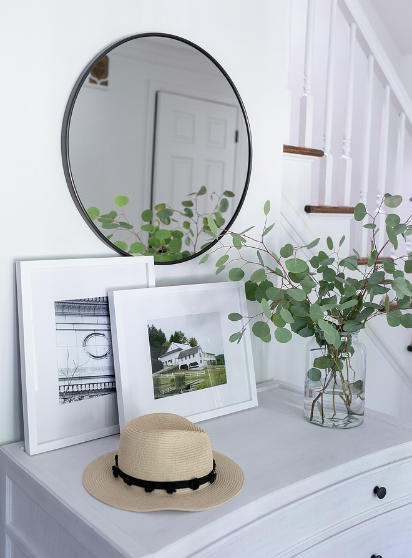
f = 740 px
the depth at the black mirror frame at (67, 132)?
188.4 cm
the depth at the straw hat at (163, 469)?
163.0 cm
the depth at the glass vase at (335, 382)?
206.6 cm
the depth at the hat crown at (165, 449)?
162.8 cm
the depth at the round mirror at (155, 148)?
205.6 cm
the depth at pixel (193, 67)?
211.7 cm
